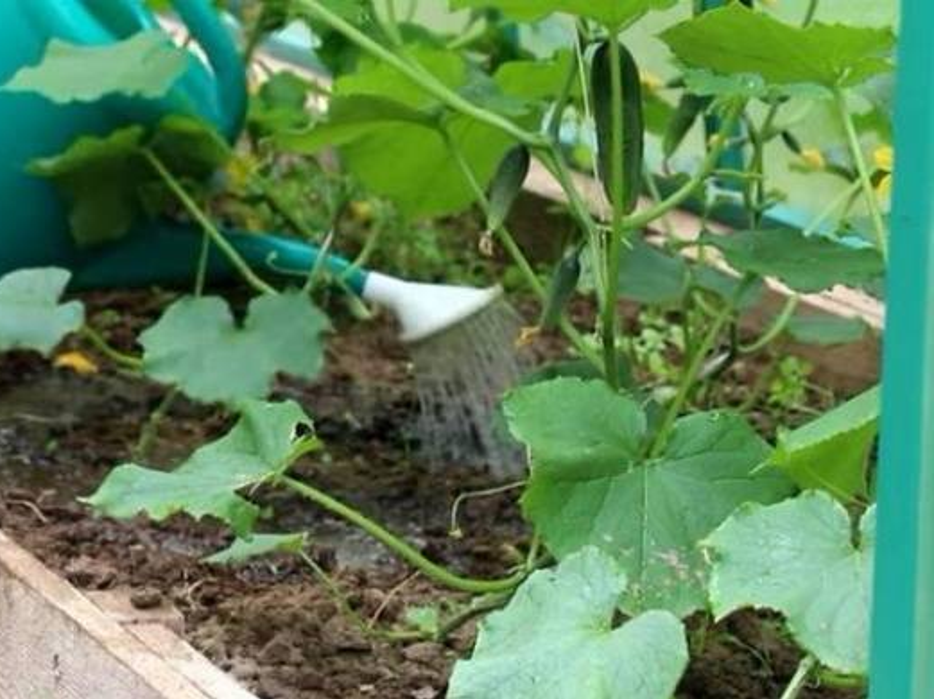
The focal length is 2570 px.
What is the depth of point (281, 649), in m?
1.822
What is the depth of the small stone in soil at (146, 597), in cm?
190.6
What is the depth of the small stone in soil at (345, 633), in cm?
185.7
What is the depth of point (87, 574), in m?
1.960
